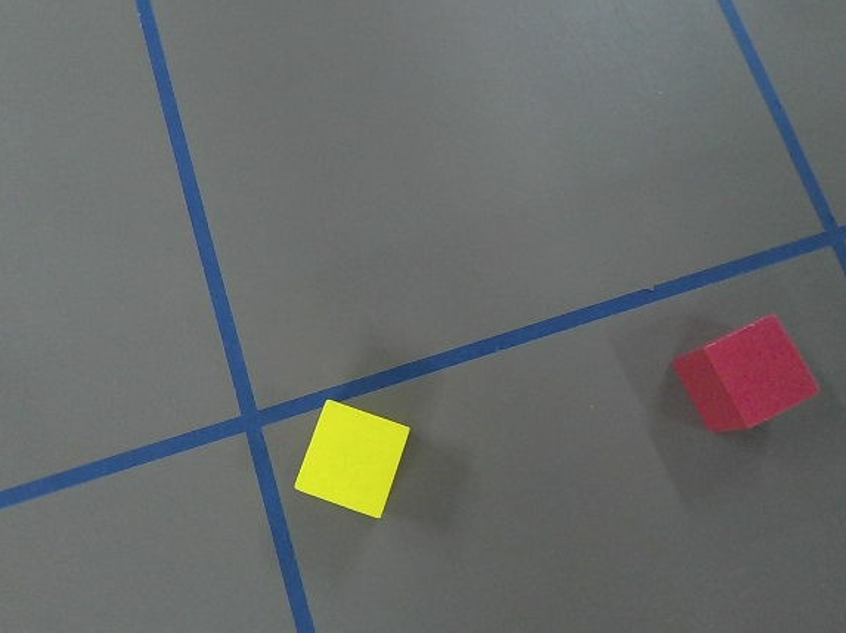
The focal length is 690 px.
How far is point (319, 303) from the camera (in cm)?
44.7
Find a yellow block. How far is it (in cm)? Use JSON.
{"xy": [356, 447], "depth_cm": 38.0}
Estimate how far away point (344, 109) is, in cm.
47.7
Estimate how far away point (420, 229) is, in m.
0.460
